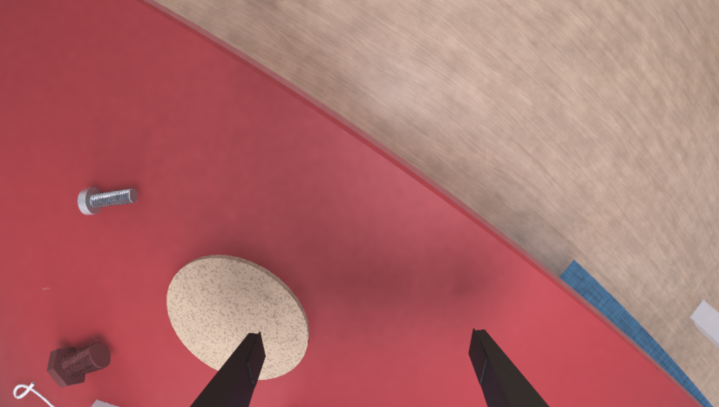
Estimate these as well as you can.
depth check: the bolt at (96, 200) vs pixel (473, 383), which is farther Pixel (473, 383)
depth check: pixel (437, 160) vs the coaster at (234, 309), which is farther Pixel (437, 160)
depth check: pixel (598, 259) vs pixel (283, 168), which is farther Pixel (598, 259)
